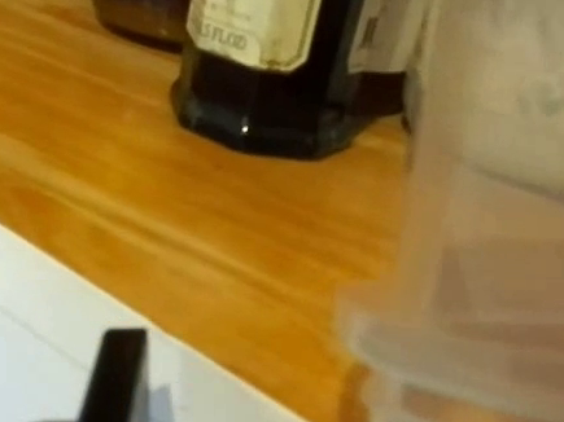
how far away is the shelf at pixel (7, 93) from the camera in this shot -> 26.2 centimetres
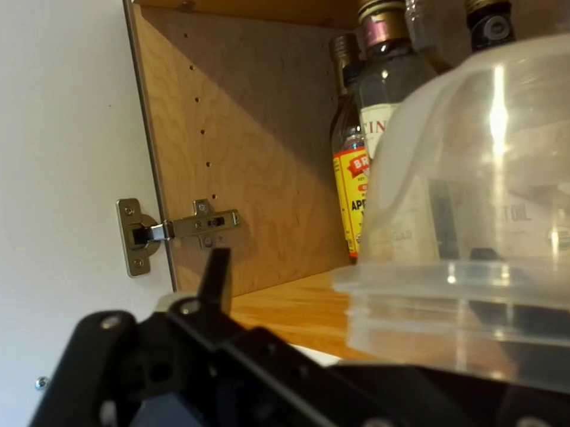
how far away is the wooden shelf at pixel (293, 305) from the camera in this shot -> 34.4 centimetres
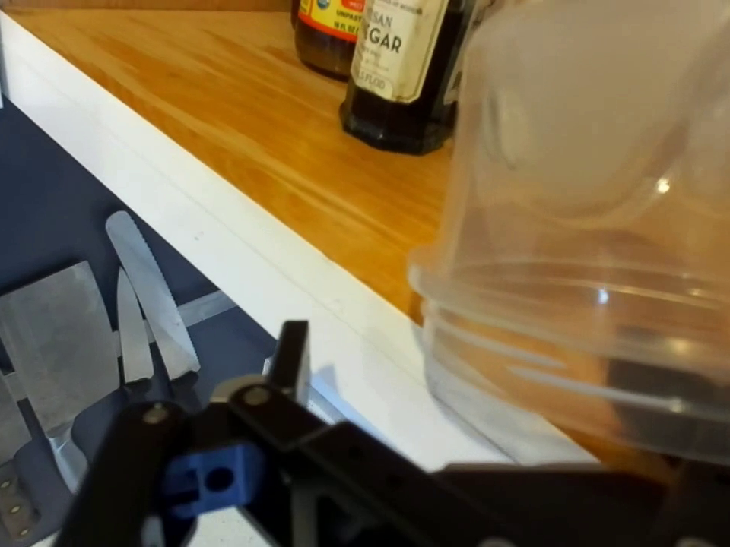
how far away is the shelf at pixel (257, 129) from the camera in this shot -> 25.0 centimetres
